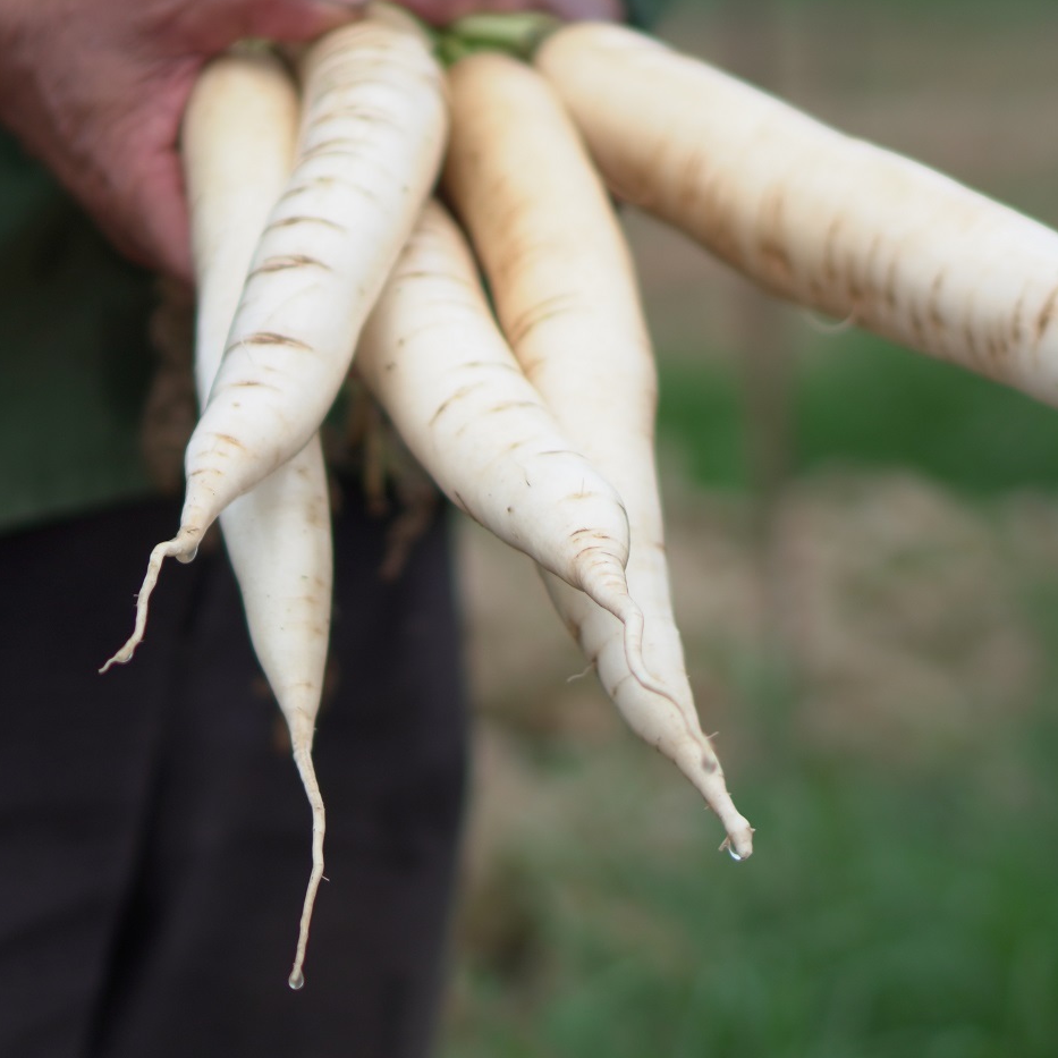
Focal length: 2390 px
[request] Looking at this photo, what's the depth of the white radish at pixel [295, 494] in millimeters?
[reply] approx. 688 mm
[request] The white radish at pixel [295, 494]: how wide in millimeters?
[reply] approx. 35 mm
[request] Not the pixel distance, the real one: how far is the white radish at pixel [295, 494] from the bunch of white radish at pixel [573, 306] in millimeters?
[reply] approx. 105 mm
[request] how long the white radish at pixel [295, 494] in real life
I need it in millimeters.
[reply] approx. 269 mm
